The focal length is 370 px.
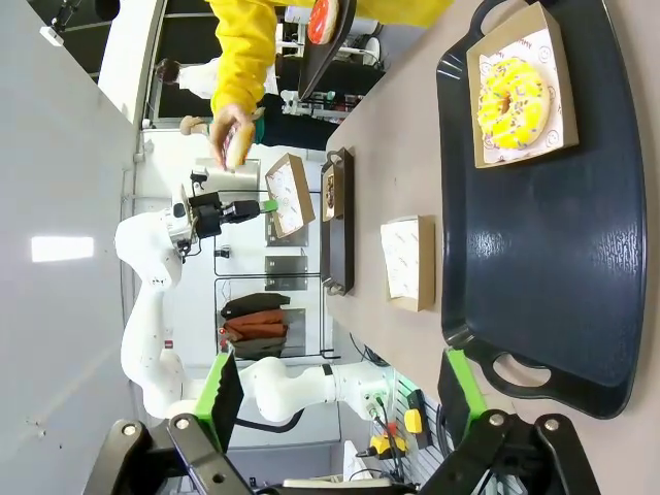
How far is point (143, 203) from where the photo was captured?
13.946ft

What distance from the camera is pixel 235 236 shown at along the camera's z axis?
4432 millimetres

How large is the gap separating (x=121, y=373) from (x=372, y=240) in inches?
150.26

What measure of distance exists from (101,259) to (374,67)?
3.190 meters

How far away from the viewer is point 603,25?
21.1cm

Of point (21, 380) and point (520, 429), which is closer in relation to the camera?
point (520, 429)

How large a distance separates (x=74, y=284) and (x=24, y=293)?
781 millimetres

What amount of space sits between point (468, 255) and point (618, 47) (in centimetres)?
30.7

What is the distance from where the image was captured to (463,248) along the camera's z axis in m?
0.456

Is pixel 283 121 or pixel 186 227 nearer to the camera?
pixel 186 227

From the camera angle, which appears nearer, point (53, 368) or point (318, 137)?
point (53, 368)

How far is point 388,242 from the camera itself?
25.73 inches

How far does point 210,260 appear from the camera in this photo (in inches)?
170.97

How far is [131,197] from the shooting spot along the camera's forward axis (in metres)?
4.163

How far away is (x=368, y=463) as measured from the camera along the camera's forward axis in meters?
1.087

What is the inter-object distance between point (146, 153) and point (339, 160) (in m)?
4.241

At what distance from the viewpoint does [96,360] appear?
2.960 m

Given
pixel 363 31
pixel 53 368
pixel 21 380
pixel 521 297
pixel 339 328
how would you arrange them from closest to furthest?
pixel 521 297 < pixel 21 380 < pixel 53 368 < pixel 363 31 < pixel 339 328

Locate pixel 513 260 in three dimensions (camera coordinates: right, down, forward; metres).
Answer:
(0.194, 0.005, 0.367)

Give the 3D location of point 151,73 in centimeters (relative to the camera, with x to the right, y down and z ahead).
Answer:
(-240.2, -243.2, 417.0)

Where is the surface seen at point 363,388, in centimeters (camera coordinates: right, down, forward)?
(9.5, 39.0, 105.3)

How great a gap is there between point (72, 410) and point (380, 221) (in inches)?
119.38

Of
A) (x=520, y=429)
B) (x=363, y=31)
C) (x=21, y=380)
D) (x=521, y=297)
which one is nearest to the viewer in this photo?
(x=520, y=429)
